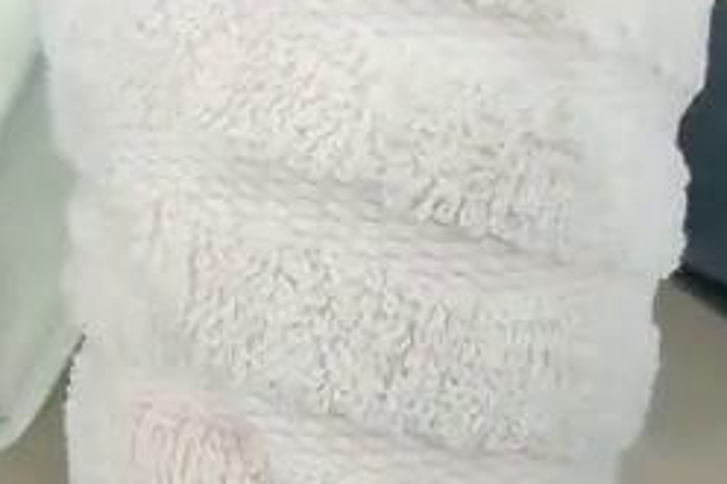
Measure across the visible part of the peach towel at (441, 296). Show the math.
Actual size ≈ 5.4 cm
Opposite edges: (69, 287), (652, 302)
Apparent size = sqrt((652 - 69)^2 + (302 - 287)^2) = 583 px
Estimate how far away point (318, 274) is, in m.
0.085
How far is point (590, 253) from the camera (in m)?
0.088
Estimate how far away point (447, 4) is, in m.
0.081
